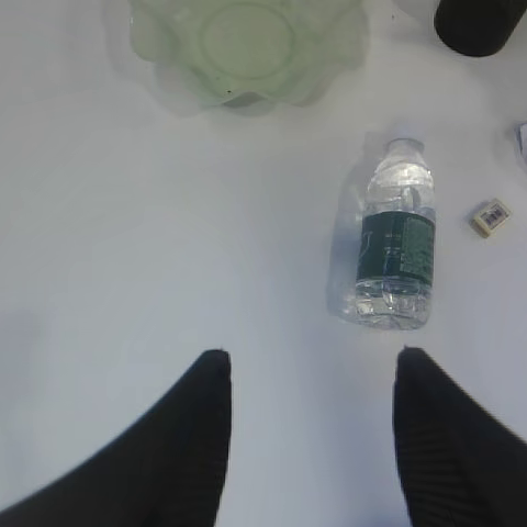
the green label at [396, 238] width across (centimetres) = 5.5
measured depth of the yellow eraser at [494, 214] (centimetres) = 47.9
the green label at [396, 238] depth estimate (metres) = 0.413
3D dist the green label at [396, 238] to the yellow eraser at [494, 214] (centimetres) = 12.0
